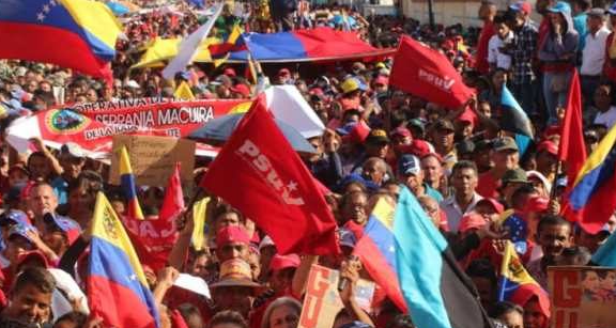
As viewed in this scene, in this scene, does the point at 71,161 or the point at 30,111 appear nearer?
the point at 71,161

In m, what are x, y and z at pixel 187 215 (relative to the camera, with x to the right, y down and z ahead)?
(-0.64, 0.27, 8.44)

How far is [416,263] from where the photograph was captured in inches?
221

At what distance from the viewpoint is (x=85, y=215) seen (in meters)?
9.58

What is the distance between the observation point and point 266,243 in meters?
8.69

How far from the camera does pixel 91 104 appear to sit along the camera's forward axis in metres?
12.6

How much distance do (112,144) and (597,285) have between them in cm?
503

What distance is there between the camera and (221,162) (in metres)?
8.25

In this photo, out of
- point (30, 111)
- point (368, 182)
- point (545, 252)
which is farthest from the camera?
point (30, 111)

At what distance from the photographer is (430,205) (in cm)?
881

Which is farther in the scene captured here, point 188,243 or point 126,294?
point 188,243

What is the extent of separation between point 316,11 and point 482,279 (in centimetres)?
3498

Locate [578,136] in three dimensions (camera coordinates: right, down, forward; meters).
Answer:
(1.64, -0.17, 9.63)

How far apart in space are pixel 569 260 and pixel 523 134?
4266 millimetres

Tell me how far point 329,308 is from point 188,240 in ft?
5.87

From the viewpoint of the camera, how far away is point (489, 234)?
27.2 feet

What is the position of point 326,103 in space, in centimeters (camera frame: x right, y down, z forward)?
(20, -65, 1699)

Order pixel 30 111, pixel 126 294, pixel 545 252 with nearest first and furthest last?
1. pixel 126 294
2. pixel 545 252
3. pixel 30 111

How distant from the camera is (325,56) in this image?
2311cm

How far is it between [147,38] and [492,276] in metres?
26.4

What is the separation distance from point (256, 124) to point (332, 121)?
632cm

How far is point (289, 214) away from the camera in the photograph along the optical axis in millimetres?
7903

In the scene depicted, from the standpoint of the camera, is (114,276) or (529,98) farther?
(529,98)
